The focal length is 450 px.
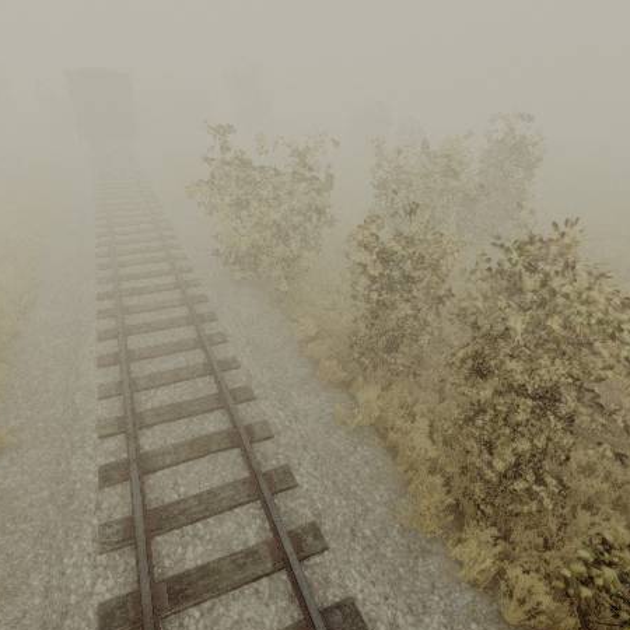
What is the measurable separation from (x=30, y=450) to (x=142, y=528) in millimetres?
2895

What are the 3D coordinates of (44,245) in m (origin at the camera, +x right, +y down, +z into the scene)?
(-8.83, -2.28, 15.27)

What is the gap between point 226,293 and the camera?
12.2m

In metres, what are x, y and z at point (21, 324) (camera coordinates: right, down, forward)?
(-6.65, 0.21, 10.66)

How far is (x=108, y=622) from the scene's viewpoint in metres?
4.76

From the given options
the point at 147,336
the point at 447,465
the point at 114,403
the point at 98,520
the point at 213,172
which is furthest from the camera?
the point at 213,172

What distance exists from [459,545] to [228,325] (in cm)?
664

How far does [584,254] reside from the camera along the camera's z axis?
54.8 feet

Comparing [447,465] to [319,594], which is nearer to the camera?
[319,594]

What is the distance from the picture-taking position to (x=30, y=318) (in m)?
11.0

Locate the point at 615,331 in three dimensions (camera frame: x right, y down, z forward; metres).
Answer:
(4.49, 0.24, 6.42)

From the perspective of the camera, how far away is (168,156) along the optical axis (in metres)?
30.9

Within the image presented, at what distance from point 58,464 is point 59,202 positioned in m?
17.1

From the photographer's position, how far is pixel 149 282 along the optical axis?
12.4 metres

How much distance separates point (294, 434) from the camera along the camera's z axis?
23.9 feet

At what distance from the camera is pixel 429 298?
9088mm

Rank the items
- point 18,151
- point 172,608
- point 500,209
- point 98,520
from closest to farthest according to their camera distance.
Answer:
1. point 172,608
2. point 98,520
3. point 500,209
4. point 18,151

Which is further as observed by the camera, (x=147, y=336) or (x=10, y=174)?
(x=10, y=174)

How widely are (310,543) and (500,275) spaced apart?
5334mm

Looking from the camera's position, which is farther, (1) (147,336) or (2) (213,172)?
(2) (213,172)

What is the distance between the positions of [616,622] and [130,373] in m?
8.18

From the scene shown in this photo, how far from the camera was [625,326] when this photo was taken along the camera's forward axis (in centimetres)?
667
